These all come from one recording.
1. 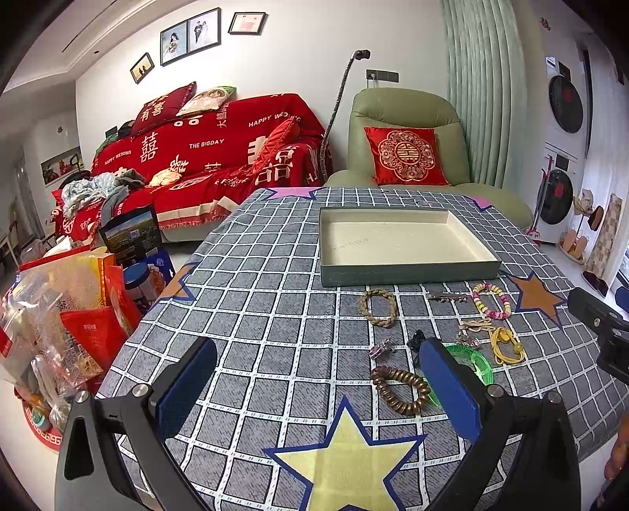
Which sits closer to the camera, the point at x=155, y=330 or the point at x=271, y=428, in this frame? The point at x=271, y=428
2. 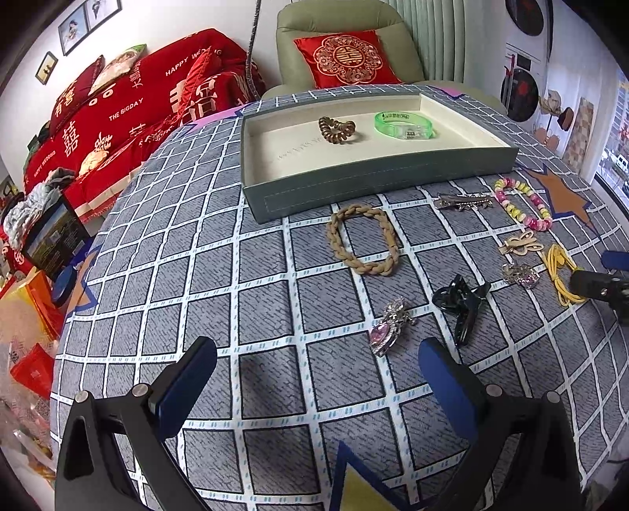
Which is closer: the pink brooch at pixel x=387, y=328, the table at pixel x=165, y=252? The pink brooch
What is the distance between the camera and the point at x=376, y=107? About 30.9 cm
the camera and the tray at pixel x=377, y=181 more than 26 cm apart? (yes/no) No
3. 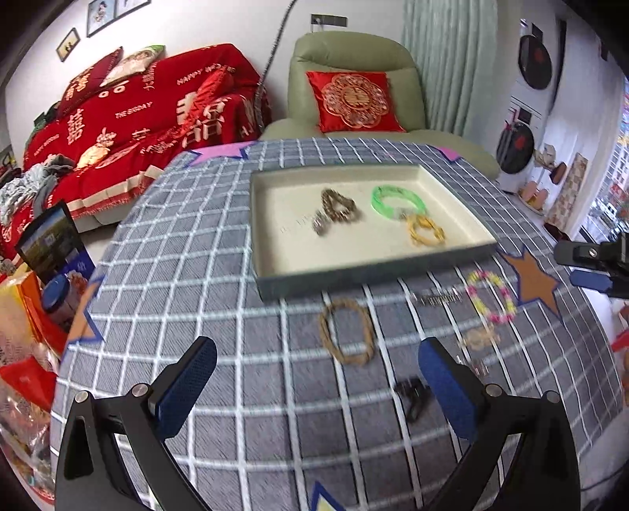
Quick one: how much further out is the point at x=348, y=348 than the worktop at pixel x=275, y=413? About 3.7 cm
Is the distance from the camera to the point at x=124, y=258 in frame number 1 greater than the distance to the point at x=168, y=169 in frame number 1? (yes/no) No
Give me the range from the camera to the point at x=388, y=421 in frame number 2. About 9.5 cm
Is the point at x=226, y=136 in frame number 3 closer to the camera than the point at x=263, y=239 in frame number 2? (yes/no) No
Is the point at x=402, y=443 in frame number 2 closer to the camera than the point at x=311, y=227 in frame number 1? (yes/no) Yes
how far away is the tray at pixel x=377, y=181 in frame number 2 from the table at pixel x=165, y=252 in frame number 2 About 18.9 cm
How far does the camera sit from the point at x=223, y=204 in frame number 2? About 21.0 cm
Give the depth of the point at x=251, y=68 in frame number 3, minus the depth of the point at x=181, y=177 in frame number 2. 85.8 cm
